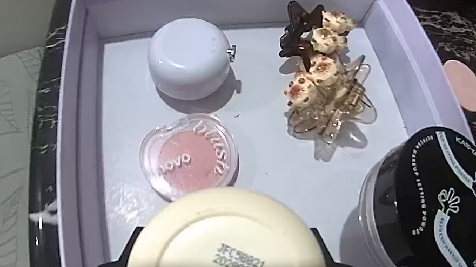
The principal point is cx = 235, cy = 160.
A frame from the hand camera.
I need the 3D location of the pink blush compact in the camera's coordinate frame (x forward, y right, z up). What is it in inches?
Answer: (7.5, -0.9, -0.2)
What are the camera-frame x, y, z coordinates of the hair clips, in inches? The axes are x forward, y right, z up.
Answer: (7.0, 2.1, 1.5)
